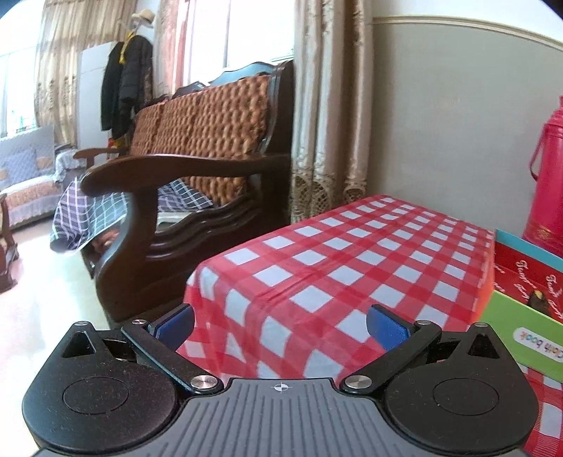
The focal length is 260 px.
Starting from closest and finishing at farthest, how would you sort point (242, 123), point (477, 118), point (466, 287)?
point (466, 287) < point (477, 118) < point (242, 123)

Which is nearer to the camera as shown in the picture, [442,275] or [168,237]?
[442,275]

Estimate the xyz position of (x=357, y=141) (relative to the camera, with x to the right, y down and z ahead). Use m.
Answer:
(0.202, -0.268, 0.638)

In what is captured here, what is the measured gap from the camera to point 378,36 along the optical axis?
552 mm

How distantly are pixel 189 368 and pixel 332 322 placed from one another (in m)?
0.180

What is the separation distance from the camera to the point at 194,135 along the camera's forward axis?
1023mm

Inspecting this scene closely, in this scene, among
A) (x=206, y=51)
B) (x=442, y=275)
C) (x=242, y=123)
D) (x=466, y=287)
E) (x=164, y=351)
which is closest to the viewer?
(x=164, y=351)

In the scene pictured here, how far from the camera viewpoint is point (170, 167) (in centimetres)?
51.3

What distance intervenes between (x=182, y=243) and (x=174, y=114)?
0.943 meters

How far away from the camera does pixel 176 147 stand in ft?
3.704

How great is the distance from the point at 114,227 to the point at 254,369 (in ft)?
1.854

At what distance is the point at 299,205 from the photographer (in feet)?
2.409

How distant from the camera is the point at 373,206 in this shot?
1.827 feet

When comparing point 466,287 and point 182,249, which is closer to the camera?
point 466,287

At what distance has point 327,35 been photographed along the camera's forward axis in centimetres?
51.1

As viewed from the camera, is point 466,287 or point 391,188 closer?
point 466,287

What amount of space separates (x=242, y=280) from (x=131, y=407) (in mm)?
235

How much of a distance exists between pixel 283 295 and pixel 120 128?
216.6 centimetres

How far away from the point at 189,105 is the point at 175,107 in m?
0.189

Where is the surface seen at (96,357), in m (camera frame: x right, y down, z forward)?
(-0.057, 0.035, 0.060)

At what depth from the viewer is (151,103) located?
1529mm

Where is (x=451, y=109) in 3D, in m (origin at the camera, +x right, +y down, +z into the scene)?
(0.431, -0.339, 0.497)

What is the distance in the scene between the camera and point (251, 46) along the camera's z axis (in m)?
1.016
